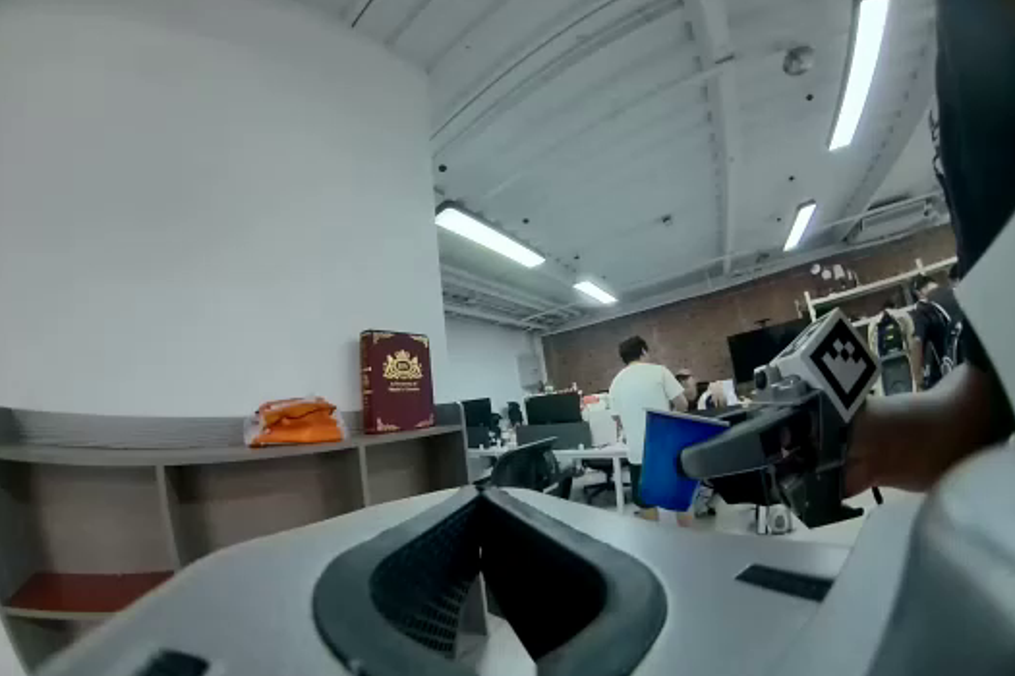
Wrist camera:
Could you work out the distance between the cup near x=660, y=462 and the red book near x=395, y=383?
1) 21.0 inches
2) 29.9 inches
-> 1
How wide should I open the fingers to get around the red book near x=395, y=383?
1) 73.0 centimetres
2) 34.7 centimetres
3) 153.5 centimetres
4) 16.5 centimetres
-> 4
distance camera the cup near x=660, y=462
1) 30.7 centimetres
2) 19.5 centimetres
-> 2
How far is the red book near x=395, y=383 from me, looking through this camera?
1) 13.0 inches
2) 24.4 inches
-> 2
